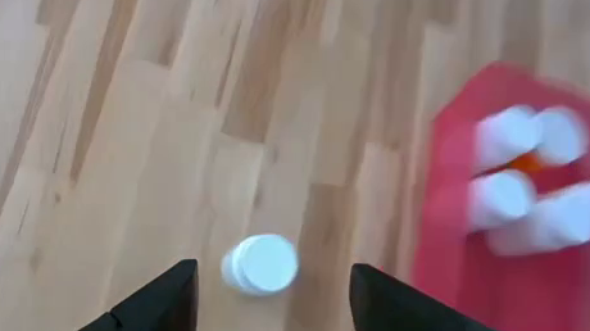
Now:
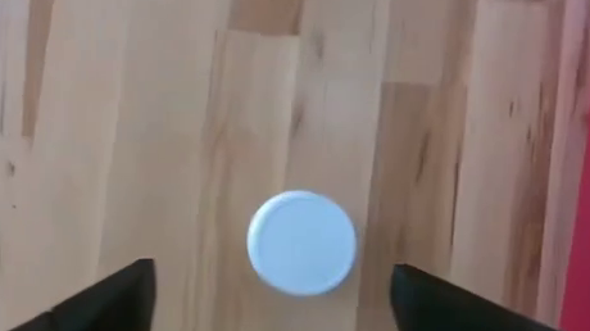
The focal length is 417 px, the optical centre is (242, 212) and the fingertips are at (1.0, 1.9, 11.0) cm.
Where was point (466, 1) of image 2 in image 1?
[359, 143]
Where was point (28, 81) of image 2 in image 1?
[80, 141]
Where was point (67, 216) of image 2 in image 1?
[94, 238]
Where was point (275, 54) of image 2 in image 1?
[248, 153]
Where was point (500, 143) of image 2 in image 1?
[373, 227]
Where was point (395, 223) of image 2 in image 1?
[312, 266]
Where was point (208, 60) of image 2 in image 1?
[206, 150]
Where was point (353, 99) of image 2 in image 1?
[293, 189]
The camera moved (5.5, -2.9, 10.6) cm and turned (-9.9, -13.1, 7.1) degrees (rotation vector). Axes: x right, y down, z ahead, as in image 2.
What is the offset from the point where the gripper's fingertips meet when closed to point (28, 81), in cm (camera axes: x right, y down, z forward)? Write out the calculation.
In image 1: (80, 141)
Lens distortion: small
With the camera's turn undone = (80, 141) rotated by (9.9, 13.1, -7.1) degrees = (167, 85)
Parallax in x = 167 - 28 = 139 px
Pixels from centre = 167 - 242 = -75 px
Depth = (focal length * move right - pixels from centre * move ahead) / parallax = (417 * 5.5 - (-75) * 10.6) / 139 = (2293.5 - (-795)) / 139 = 3088.5 / 139 = 22.2 cm
Right of the camera: about -11.5 cm
Down from the camera: about -7.1 cm
Offset = (right, down, depth) - fingertips = (-11.5, -7.1, 22.2) - (1.0, 1.9, 11.0) = (-12.5, -9.0, 11.2) cm
Between the fingers? no
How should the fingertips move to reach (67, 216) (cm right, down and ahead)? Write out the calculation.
In image 1: (94, 238)
Lens distortion: small
With the camera's turn undone = (94, 238) rotated by (9.9, 13.1, -7.1) degrees = (195, 178)
Parallax in x = 195 - 67 = 128 px
Pixels from centre = 195 - 242 = -47 px
Depth = (focal length * move right - pixels from centre * move ahead) / parallax = (417 * 5.5 - (-47) * 10.6) / 128 = (2293.5 - (-498.2)) / 128 = 2791.7 / 128 = 21.8 cm
Right of the camera = (x - centre x) * depth / focal length = (67 - 242) * 21.8 / 417 = -9.1 cm
Down from the camera = (y - centre y) * depth / focal length = (216 - 212) * 21.8 / 417 = 0.2 cm
Offset = (right, down, depth) - fingertips = (-9.1, 0.2, 21.8) - (1.0, 1.9, 11.0) = (-10.1, -1.7, 10.8) cm
Between the fingers? no
